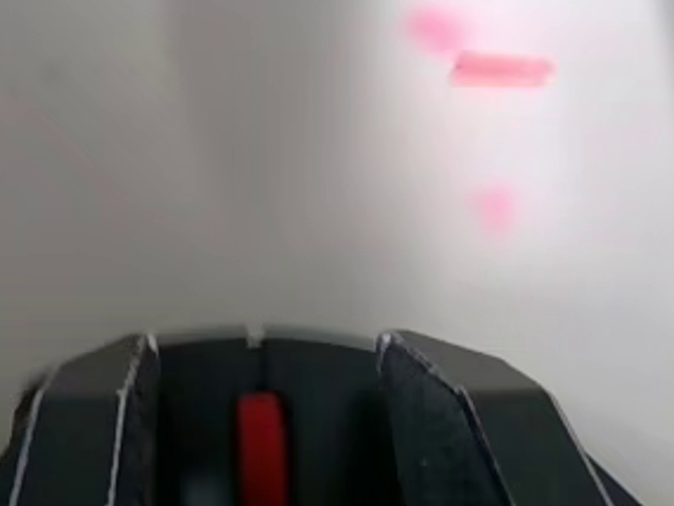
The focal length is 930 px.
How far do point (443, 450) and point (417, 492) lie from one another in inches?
0.41

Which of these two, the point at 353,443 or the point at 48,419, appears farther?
the point at 353,443

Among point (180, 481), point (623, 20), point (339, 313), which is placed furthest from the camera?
point (623, 20)

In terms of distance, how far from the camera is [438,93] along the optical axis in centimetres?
14.1

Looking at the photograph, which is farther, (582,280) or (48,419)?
(582,280)

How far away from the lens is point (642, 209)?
0.139 meters

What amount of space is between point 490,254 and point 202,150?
4.3 cm

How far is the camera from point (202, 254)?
125mm

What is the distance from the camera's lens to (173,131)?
131mm

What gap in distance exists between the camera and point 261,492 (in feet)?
0.301

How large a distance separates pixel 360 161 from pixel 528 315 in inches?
1.24

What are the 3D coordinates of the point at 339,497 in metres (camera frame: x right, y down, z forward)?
(0.000, 0.025, 0.095)

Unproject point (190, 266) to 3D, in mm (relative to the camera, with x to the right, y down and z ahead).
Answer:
(-20, 2, 124)

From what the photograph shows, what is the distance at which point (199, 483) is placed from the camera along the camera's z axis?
0.305 feet

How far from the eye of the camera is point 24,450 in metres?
0.068

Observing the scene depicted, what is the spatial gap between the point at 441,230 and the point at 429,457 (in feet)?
0.173

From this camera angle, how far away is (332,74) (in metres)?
0.139

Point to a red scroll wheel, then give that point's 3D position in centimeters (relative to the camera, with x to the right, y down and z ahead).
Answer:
(256, 455), at (-0.8, 2.1, 9.3)
